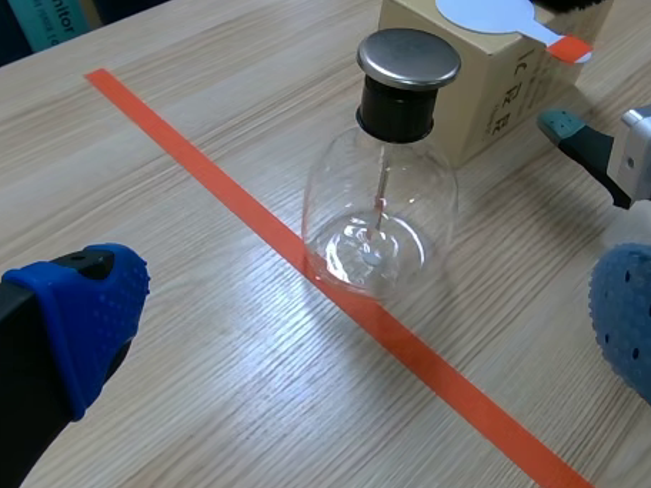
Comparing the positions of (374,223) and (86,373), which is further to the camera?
(374,223)

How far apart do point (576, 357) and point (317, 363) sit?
157mm

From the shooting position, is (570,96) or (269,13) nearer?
(570,96)

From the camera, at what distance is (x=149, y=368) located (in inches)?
12.82

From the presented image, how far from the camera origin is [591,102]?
1.628ft

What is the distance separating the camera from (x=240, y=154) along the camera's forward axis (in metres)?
0.439

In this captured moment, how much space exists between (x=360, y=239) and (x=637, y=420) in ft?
0.619

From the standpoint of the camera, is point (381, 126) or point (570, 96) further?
point (570, 96)

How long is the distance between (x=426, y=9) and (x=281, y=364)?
255mm

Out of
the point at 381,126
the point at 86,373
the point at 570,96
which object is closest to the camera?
the point at 86,373

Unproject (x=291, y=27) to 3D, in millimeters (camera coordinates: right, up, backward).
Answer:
(-33, 213, -552)

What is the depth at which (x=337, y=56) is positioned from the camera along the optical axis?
0.525 meters

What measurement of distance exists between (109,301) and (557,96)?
1.599 ft

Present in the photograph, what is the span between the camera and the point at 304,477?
291 millimetres

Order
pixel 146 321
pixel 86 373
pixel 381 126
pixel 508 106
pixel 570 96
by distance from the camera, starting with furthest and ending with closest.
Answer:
pixel 570 96
pixel 508 106
pixel 146 321
pixel 381 126
pixel 86 373

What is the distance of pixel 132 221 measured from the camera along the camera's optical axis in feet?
1.292

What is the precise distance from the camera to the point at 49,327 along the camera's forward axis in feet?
0.282

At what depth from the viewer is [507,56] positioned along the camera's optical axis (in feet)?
1.212

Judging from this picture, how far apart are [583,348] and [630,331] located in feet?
0.888

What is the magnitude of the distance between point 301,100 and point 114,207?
0.182 meters

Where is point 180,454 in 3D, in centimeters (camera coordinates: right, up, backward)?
(-7.7, -11.2, -29.7)

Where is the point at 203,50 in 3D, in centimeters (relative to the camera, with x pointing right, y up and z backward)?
(-11.4, 18.1, -52.5)

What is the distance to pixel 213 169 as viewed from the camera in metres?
0.429
